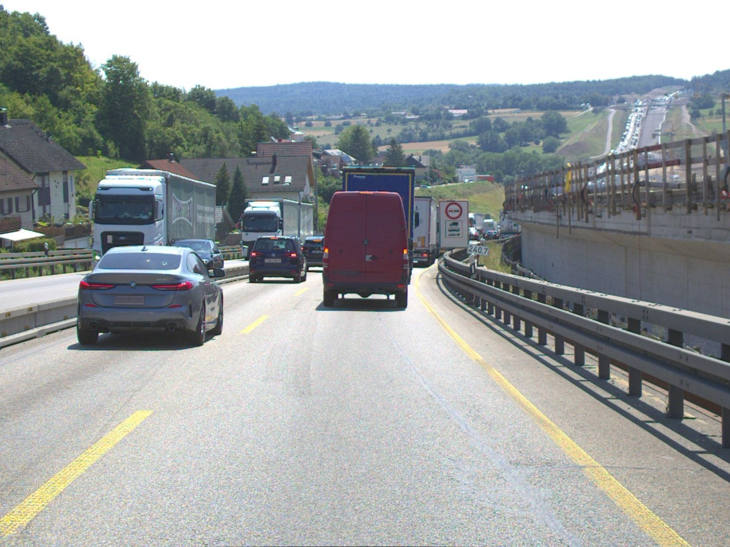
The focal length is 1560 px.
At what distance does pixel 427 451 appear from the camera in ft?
37.8

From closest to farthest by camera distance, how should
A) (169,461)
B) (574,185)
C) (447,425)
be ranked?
1. (169,461)
2. (447,425)
3. (574,185)

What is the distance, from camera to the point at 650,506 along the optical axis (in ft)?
30.6

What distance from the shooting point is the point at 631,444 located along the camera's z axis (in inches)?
480

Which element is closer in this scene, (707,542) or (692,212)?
(707,542)

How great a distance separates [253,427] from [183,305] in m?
8.50

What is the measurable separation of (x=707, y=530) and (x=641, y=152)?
35341 millimetres

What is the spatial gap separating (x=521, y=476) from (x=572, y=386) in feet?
22.0

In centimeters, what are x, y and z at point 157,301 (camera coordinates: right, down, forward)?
(-283, 37, 2127)

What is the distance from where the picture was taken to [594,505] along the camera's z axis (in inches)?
365

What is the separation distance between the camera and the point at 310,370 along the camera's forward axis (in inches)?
729

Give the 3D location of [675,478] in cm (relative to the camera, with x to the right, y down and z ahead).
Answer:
(207, 136, 1044)

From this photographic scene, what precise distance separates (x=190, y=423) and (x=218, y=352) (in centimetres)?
831

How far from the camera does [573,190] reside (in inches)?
2394

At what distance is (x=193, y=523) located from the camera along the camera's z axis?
8.43 m

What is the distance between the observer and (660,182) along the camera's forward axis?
4052 cm

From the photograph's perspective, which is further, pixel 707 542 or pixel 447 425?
pixel 447 425

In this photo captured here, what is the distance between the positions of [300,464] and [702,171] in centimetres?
2657

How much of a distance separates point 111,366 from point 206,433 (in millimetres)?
6407

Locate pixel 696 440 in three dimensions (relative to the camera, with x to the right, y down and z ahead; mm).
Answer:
(2643, 1325, 12518)

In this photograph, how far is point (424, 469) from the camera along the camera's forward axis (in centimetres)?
1067

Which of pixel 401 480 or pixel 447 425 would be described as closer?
pixel 401 480

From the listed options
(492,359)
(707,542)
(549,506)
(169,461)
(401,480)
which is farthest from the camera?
(492,359)
